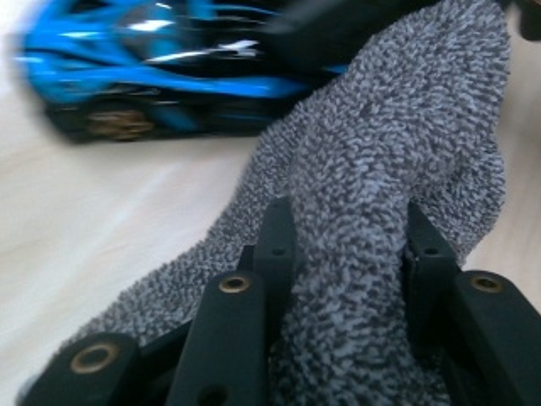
### The fuzzy grey cloth at <394, 153> and the surface at <0, 295>: distance in cm?
11.8 centimeters

### The surface at <235, 136> and the surface at <129, 110>: distance in cm?
4.2 centimeters

### The surface at <117, 105> and the surface at <499, 244>: distance in cm?
17.0 centimeters

### The surface at <70, 100> and the surface at <139, 181>: distance in cm?
3.4 centimeters

### What's the camera's distance to the fuzzy grey cloth at <394, 153> in cm?
6.8 centimeters

